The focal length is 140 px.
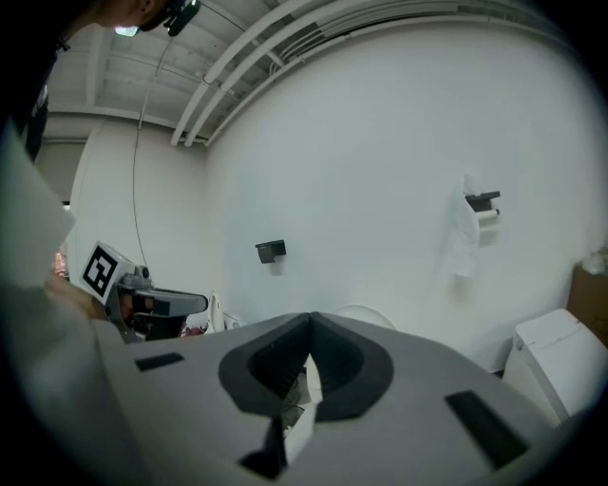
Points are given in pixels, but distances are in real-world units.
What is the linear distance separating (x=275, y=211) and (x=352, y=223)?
545 millimetres

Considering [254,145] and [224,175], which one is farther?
[224,175]

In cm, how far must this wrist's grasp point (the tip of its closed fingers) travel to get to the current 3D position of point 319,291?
78.1

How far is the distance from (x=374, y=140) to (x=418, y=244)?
56.0cm

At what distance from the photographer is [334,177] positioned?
2.433ft

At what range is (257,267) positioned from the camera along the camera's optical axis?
1.114 m

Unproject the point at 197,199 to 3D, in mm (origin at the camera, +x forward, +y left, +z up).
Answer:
(1500, 1400, 530)

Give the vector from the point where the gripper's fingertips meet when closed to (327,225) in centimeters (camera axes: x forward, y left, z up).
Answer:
(67.9, -11.1, 14.4)

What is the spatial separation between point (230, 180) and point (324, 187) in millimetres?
1038

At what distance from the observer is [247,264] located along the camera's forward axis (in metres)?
1.184

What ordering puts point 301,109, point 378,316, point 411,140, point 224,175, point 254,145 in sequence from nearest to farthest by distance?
1. point 378,316
2. point 411,140
3. point 301,109
4. point 254,145
5. point 224,175

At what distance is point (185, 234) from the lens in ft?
4.420

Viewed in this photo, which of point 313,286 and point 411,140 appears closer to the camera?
point 411,140

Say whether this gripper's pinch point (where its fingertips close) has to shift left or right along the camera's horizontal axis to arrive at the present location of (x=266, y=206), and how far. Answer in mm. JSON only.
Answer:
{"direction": "left", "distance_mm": 302}

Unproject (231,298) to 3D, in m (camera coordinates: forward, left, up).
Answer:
(1.396, 0.843, -0.620)

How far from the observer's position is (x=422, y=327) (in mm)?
551

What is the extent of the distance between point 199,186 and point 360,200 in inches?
76.96

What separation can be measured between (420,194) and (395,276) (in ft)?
1.330

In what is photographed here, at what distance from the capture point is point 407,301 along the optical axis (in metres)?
0.595

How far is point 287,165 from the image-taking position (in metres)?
0.897

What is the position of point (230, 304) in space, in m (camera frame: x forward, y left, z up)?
(1.429, 0.883, -0.706)

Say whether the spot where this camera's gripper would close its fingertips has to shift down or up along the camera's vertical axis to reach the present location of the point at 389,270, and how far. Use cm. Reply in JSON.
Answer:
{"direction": "down", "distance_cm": 8.4}

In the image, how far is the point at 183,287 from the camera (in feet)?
4.060

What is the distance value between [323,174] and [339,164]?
4.15 inches

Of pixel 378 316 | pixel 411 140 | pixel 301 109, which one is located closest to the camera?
pixel 378 316

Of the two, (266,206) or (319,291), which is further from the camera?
(266,206)

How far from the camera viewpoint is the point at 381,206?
63.6 cm
